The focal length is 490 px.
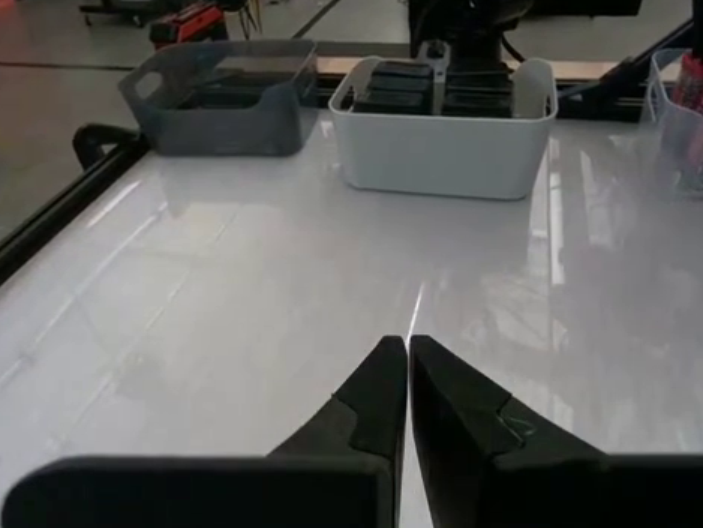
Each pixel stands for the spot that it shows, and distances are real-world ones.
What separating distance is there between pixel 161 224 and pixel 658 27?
0.788m

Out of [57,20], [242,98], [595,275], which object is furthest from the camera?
[57,20]

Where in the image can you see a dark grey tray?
[216, 107]

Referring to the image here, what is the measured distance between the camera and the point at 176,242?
1.429 ft

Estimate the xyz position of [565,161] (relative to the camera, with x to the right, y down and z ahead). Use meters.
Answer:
(0.212, -0.101, 0.474)

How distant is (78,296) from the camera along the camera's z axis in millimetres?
394

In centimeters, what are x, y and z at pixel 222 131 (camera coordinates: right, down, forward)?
(-13.5, -14.0, 51.5)

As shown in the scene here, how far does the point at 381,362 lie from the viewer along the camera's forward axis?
0.089 metres

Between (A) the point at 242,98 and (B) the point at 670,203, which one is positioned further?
(A) the point at 242,98

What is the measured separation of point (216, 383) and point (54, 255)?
9.02 inches

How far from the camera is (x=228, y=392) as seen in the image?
31.1 cm

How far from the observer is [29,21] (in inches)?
173.19

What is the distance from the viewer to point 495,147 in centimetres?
39.6

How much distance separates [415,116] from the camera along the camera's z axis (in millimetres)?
396

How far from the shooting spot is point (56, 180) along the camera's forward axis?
2265mm

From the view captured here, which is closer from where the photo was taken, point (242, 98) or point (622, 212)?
point (622, 212)

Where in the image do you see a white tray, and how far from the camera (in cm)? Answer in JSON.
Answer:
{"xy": [441, 153], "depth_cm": 41.3}

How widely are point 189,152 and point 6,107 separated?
320.6 centimetres

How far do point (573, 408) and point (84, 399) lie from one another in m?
0.307
